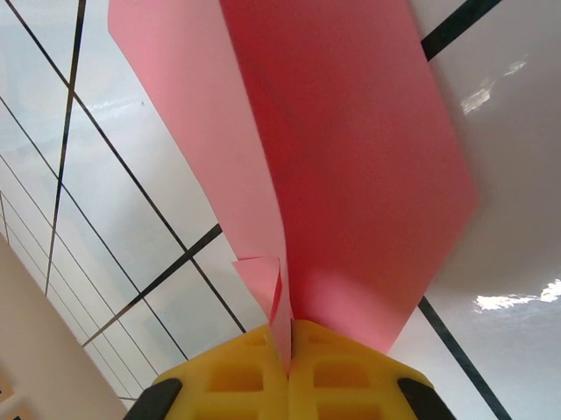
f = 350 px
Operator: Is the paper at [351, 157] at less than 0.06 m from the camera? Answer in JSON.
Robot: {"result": false}
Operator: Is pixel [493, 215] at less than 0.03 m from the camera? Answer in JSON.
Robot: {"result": false}
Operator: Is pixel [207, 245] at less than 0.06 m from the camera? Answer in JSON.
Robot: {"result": false}
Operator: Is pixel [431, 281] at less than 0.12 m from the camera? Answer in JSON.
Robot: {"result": true}
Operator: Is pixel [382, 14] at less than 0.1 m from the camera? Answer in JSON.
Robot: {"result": true}
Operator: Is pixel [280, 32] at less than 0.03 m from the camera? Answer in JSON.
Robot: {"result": false}
